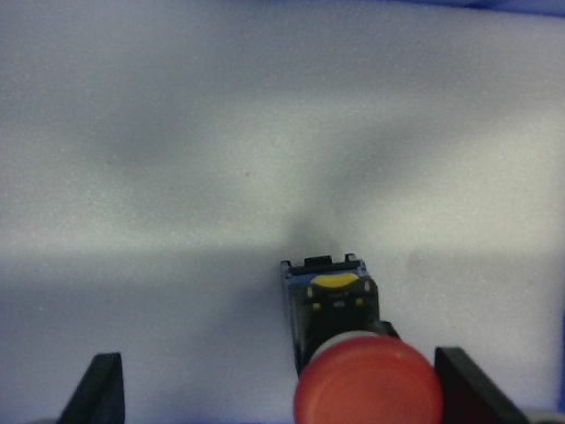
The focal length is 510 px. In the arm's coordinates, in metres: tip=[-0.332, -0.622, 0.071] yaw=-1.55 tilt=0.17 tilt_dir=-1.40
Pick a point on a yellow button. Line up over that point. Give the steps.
Yellow button: at (343, 279)
Spot straight below the gripper: (275, 361)
Offset right in the image ≈ 0.029 m
Offset up in the image ≈ 0.018 m
Image right, in the arm's axes = (cos(yaw), sin(yaw)) = (cos(-1.55), sin(-1.55)) = (0.021, -1.000)
Image up, in the arm's axes = (-sin(yaw), cos(yaw)) = (1.000, 0.021)
Move = offset right · image right + offset up · image up = 0.029 · (0.021, -1.000) + 0.018 · (1.000, 0.021) = (0.019, -0.029) m
Target = tip + move = (-0.332, -0.622) + (0.019, -0.029) = (-0.313, -0.651) m
Distance to move = √(0.019² + (-0.029)²) = 0.035 m
Lined up before moving (within 0.02 m)? 0.035 ≥ 0.02, so no
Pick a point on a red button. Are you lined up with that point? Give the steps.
Red button: at (370, 389)
Spot straight below the gripper: (275, 361)
Offset right in the image ≈ 0.021 m
Offset up in the image ≈ 0.001 m
Image right, in the arm's axes = (cos(yaw), sin(yaw)) = (cos(-1.55), sin(-1.55)) = (0.021, -1.000)
Image up, in the arm's axes = (-sin(yaw), cos(yaw)) = (1.000, 0.021)
Move = offset right · image right + offset up · image up = 0.021 · (0.021, -1.000) + 0.001 · (1.000, 0.021) = (0.001, -0.021) m
Target = tip + move = (-0.332, -0.622) + (0.001, -0.021) = (-0.331, -0.643) m
Distance to move = √(0.001² + (-0.021)²) = 0.021 m
Lined up (within 0.02 m)? 0.021 ≥ 0.02, so no
